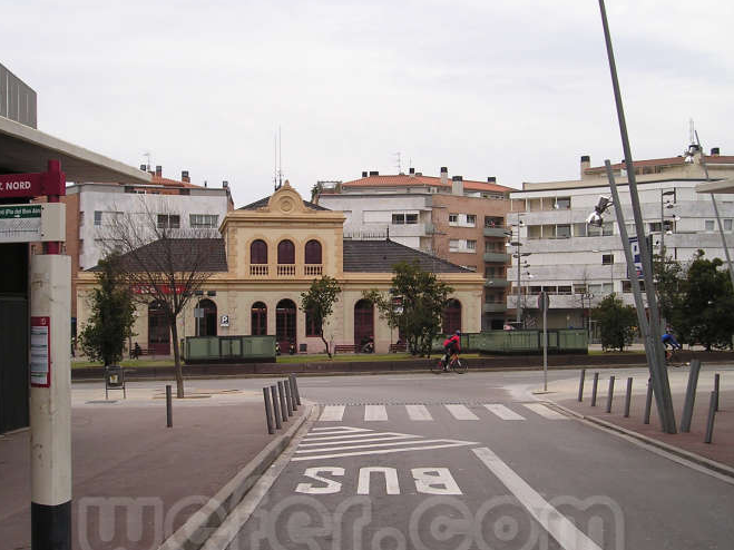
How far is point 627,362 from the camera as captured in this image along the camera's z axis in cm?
4139

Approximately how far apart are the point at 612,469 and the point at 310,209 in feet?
159

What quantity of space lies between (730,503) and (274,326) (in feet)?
163

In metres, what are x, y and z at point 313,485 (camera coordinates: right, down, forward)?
(-0.67, 2.63, 10.57)

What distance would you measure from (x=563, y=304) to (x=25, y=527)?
239 feet

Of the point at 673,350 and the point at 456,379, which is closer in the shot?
the point at 456,379

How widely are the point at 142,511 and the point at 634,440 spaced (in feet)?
31.5

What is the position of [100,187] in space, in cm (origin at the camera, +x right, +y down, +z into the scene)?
(-2390, -785, 7601)

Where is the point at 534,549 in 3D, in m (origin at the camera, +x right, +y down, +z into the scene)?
(1.44, 2.37, 7.35)

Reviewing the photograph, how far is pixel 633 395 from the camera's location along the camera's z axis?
78.4ft

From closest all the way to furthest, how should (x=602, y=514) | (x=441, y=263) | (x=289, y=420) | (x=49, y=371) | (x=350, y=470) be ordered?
(x=49, y=371)
(x=602, y=514)
(x=350, y=470)
(x=289, y=420)
(x=441, y=263)

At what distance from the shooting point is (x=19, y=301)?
15.8 meters

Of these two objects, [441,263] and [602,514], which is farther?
[441,263]

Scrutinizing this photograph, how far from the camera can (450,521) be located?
8397 millimetres

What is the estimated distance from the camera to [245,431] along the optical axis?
15.6 metres

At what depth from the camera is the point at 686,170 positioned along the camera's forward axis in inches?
3104

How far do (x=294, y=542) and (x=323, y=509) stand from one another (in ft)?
4.81

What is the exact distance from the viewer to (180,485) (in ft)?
32.2

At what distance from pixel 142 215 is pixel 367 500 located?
41134 mm

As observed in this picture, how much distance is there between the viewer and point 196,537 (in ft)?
24.8

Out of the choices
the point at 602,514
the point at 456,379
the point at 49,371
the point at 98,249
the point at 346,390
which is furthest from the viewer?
the point at 98,249

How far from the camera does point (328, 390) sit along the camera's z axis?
28.7m

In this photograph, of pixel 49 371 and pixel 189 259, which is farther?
pixel 189 259
